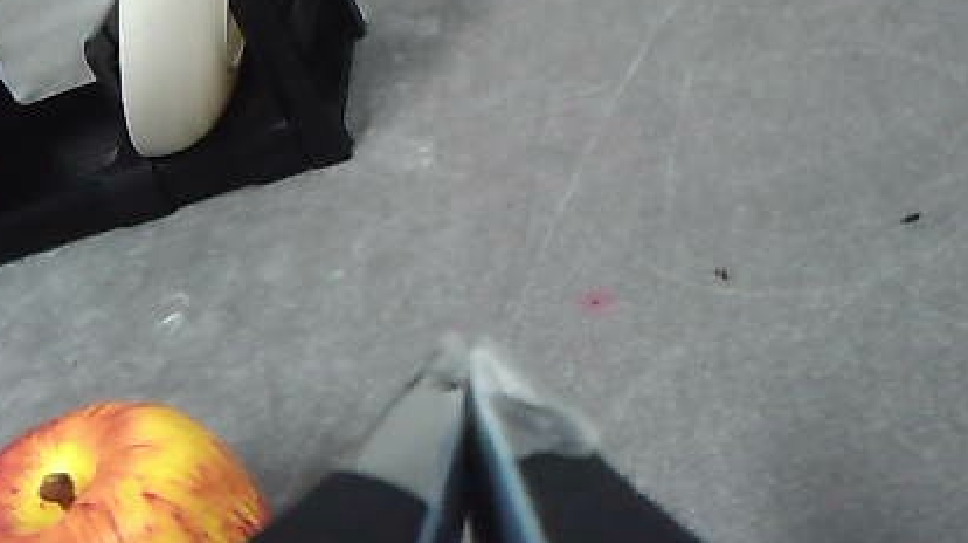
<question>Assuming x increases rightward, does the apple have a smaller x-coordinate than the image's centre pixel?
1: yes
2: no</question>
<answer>1</answer>
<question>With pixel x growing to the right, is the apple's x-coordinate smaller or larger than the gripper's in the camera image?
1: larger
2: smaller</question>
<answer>2</answer>
